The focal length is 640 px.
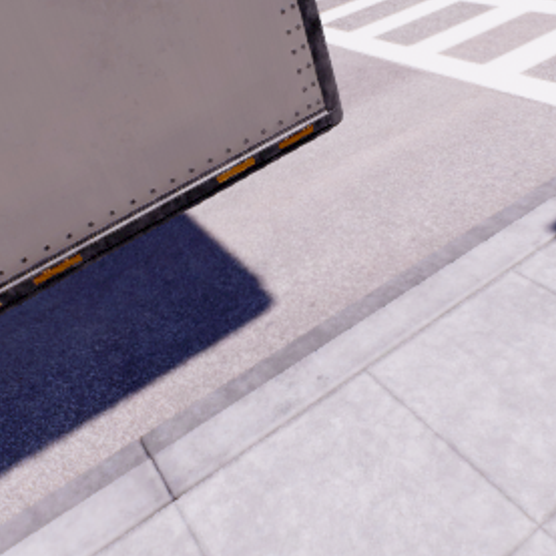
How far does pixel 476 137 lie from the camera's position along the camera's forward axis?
6241 mm

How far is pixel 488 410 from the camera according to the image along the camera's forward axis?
3.48 metres

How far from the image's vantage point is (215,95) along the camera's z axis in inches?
134

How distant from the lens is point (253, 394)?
3922mm

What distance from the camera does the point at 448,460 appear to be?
3316mm

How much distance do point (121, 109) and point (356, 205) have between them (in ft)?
9.84

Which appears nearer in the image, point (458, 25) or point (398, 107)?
point (398, 107)

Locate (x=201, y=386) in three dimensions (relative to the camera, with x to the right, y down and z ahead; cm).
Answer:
(-50, 69, 449)

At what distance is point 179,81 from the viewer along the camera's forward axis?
3.26 metres

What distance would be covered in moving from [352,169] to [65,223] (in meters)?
3.59

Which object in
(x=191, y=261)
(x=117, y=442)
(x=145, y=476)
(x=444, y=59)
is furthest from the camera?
(x=444, y=59)

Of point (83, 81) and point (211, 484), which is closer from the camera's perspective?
point (83, 81)

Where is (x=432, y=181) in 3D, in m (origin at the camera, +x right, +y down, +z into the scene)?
(1.44, -0.91, 5.79)

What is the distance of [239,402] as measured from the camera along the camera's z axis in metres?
3.90

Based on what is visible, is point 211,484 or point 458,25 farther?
point 458,25

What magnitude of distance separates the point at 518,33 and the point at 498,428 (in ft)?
21.8

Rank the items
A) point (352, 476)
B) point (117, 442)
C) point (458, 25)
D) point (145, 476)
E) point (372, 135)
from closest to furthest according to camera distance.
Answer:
point (352, 476) < point (145, 476) < point (117, 442) < point (372, 135) < point (458, 25)

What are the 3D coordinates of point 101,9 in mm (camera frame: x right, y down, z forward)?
(-826, -1272, 2904)

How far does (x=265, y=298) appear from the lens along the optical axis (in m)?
5.05

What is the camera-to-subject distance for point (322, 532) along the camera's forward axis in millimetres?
3199

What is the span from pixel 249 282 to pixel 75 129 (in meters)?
2.39

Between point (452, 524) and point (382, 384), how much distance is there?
35.3 inches

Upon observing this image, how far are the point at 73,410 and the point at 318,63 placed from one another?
112 inches
